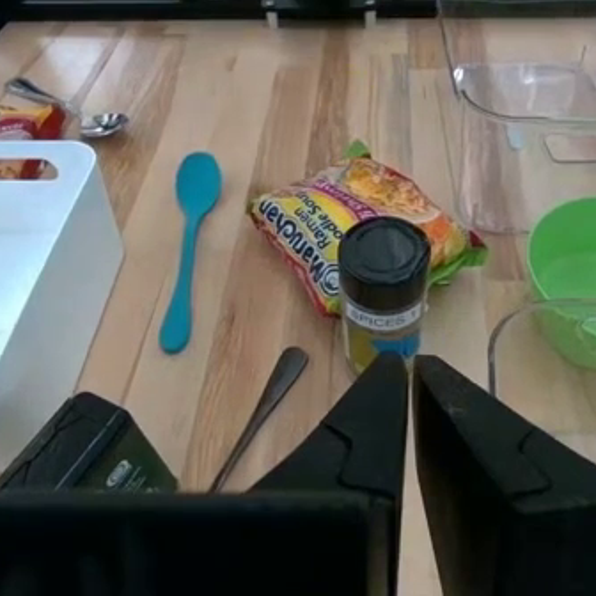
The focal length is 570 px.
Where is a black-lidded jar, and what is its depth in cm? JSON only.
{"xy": [385, 249], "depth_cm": 27.4}
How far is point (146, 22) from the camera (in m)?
0.648
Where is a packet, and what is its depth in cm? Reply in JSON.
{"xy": [304, 215], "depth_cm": 38.0}
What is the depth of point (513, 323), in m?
0.371
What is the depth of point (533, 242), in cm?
35.7
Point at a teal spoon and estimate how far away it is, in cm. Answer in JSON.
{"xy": [197, 178], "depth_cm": 45.4}
